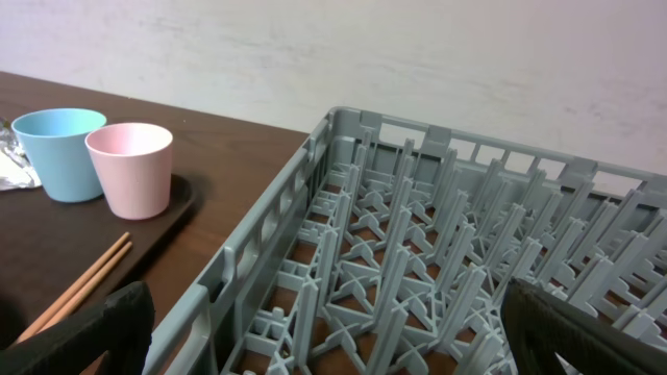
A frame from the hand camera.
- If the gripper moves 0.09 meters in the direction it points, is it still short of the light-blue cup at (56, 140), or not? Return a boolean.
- True
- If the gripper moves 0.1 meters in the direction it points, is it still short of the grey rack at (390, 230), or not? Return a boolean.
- True
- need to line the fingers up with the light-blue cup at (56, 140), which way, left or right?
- Left.
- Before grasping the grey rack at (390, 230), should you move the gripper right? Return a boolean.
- True
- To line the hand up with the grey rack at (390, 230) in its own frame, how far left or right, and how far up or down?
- 0.063 meters right, then 0.126 meters down.
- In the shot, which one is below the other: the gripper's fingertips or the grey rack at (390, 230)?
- The gripper's fingertips.
